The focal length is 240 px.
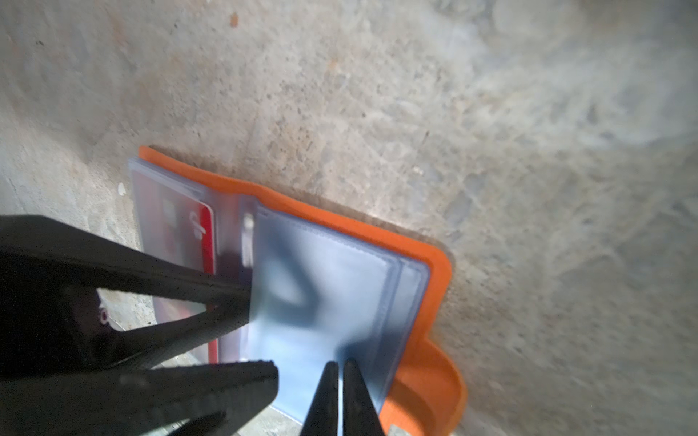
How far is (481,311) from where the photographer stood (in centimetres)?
7.1

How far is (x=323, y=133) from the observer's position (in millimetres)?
77

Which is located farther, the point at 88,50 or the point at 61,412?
the point at 88,50

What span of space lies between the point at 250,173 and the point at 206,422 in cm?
7.7

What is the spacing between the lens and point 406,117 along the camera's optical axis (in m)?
0.066

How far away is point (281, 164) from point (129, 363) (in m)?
0.091

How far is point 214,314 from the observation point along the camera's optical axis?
102 millimetres

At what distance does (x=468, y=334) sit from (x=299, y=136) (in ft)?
0.262

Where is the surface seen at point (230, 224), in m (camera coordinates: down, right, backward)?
(-0.004, -0.043, -0.099)

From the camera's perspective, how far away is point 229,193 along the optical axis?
9.7cm

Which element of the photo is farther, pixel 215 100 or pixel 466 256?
pixel 215 100

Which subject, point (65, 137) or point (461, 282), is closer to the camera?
point (461, 282)

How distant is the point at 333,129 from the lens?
0.075m

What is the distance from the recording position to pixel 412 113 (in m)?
0.065

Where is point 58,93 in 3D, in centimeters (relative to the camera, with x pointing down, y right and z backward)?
(-7.7, -16.1, -14.1)

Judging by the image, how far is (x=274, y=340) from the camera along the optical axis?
0.350 feet

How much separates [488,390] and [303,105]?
0.338ft
